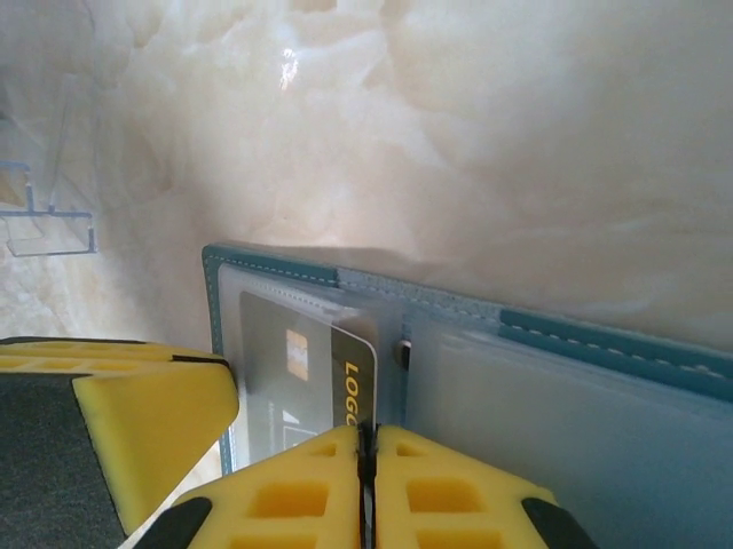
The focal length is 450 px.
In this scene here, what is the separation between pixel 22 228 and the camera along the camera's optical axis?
0.277m

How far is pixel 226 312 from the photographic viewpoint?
13.7cm

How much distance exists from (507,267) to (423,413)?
0.118ft

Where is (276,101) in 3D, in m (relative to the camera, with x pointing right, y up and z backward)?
(-0.022, 0.043, -0.109)

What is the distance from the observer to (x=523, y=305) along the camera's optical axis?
82 millimetres

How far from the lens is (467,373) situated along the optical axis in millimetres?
87

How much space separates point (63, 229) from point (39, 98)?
62 mm

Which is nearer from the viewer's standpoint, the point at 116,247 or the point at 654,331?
the point at 654,331

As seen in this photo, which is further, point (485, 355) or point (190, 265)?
point (190, 265)

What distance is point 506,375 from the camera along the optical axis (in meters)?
0.082

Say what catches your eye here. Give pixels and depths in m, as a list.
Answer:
- card holder [596,343]: 0.074 m

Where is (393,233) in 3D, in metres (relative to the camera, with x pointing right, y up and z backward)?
(0.006, 0.010, -0.097)

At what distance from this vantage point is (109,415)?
93mm

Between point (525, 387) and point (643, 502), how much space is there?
0.025 m

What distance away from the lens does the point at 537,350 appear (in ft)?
0.261

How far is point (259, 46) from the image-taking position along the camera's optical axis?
0.108 meters

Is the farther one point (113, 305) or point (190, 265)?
point (113, 305)

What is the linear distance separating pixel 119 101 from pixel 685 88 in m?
0.168
